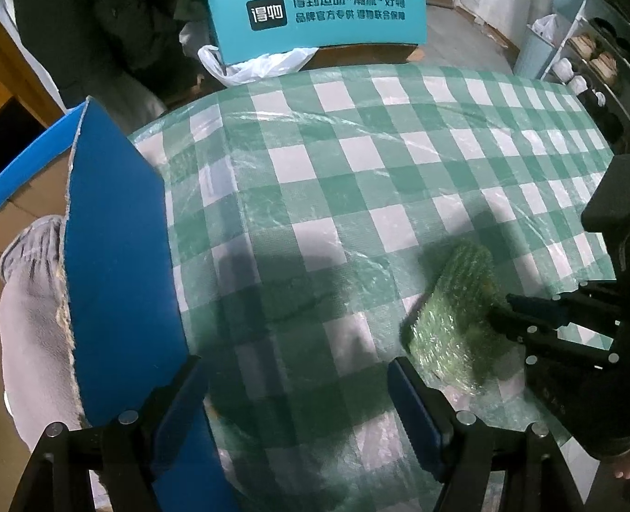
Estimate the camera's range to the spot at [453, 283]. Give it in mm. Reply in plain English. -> About 184 mm.
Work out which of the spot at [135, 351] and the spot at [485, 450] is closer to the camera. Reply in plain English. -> The nearer one is the spot at [485, 450].
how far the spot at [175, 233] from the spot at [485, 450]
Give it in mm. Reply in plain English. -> It's about 224 mm.
